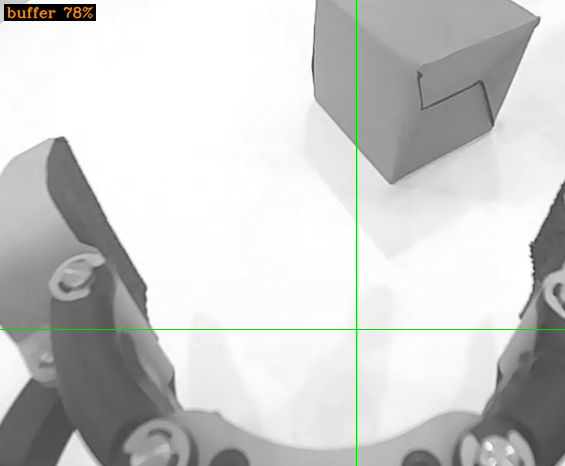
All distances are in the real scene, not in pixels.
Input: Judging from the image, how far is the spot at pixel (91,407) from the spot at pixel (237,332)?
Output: 13.6 cm
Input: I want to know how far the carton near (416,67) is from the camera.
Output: 18.5 cm
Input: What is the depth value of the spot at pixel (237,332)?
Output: 20.8 cm
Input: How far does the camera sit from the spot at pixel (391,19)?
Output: 20.3 cm
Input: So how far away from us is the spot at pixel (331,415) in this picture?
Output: 18.8 cm
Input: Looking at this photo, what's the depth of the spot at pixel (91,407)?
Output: 7.3 cm
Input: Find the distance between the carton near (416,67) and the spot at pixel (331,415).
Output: 14.6 cm
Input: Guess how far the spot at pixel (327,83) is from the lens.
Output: 25.6 cm
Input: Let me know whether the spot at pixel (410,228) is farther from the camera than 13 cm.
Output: Yes
